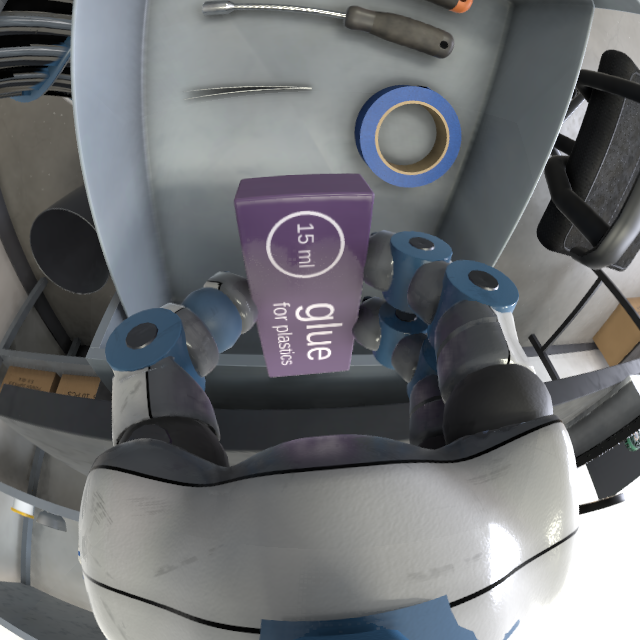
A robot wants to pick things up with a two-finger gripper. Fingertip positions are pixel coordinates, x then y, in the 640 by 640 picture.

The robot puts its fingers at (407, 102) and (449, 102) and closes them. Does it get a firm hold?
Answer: No

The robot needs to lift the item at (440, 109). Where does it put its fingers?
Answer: [[417, 116], [436, 84]]

